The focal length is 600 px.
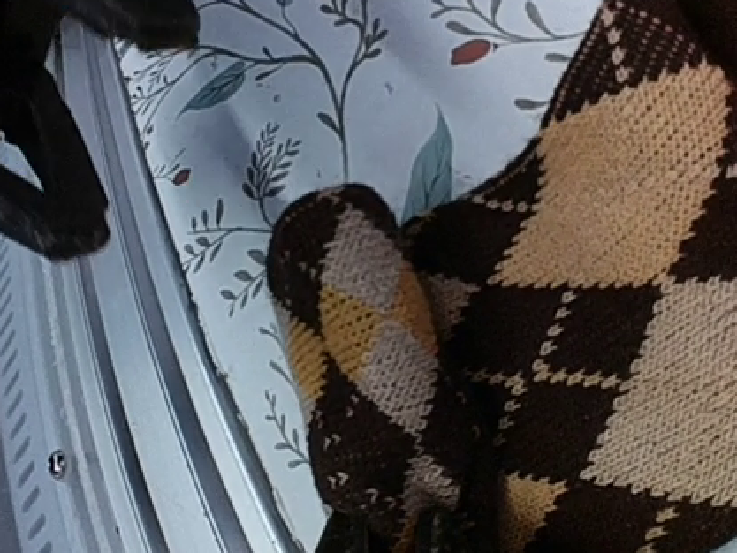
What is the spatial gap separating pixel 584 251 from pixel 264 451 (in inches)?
3.43

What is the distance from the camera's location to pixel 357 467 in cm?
8.9

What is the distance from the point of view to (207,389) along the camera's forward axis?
0.507 feet

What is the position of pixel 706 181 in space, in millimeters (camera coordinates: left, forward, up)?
(-50, 79, 13)

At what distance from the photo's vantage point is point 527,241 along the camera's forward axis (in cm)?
10.2

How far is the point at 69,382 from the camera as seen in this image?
0.195 meters

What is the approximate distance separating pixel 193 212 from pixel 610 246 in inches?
5.10

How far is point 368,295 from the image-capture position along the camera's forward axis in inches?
3.64

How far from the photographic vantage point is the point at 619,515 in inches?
3.25

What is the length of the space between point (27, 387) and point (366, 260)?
0.189 m

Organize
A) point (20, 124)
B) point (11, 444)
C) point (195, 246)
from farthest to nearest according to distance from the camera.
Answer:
1. point (11, 444)
2. point (195, 246)
3. point (20, 124)

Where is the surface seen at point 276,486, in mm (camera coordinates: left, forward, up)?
(21, 133, -49)

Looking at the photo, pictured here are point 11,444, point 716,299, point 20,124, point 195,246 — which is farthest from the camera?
point 11,444

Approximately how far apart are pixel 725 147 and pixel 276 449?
0.112m

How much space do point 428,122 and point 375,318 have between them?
2.46 inches

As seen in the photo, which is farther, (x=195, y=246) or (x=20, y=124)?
(x=195, y=246)

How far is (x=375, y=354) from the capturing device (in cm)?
9.1

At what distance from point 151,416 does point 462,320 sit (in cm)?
10.5

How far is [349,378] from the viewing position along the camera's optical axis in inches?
3.63

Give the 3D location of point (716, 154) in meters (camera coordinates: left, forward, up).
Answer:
(-0.052, 0.078, 0.017)

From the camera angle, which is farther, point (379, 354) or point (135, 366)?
point (135, 366)

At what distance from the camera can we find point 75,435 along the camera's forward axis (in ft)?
0.604
